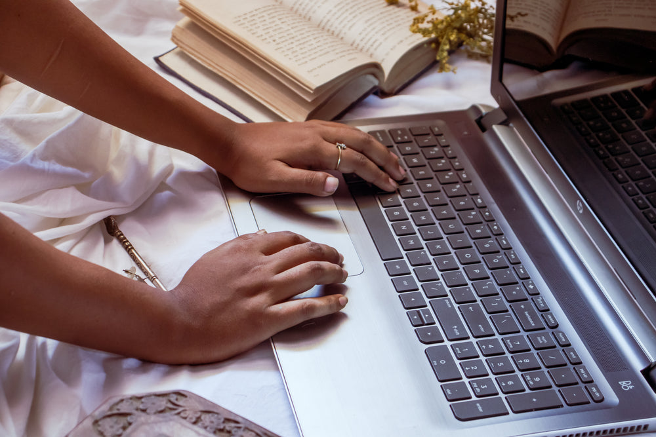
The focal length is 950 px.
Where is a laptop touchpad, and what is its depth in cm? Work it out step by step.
Location: (307, 223)
Edges: (254, 198), (362, 267)
Size in pixels = sqrt((362 - 254)**2 + (267 - 198)**2) = 128 px
True size ~ 12.2 cm
Depth = focal length * true size / size in pixels = 950 * 12.2 / 128 = 90.5 cm
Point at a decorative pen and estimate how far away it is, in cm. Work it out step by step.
Location: (132, 251)
Edges: (105, 217), (164, 291)
Size in pixels = sqrt((164 - 105)**2 + (291 - 217)**2) = 95 px
True size ~ 8.5 cm
Depth = focal length * true size / size in pixels = 950 * 8.5 / 95 = 85.0 cm
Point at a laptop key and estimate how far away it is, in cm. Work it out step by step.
Location: (376, 223)
Edges: (355, 184), (394, 259)
Size in pixels = sqrt((394 - 355)**2 + (259 - 184)**2) = 85 px
True size ~ 7.9 cm
Depth = focal length * true size / size in pixels = 950 * 7.9 / 85 = 88.3 cm
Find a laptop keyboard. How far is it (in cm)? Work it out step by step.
Location: (468, 287)
Edges: (379, 130), (536, 408)
Size in pixels = sqrt((536 - 379)**2 + (408 - 130)**2) = 319 px
True size ~ 28.1 cm
Depth = focal length * true size / size in pixels = 950 * 28.1 / 319 = 83.7 cm
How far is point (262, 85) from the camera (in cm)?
102.4
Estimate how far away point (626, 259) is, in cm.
83.4
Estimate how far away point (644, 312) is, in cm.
80.7
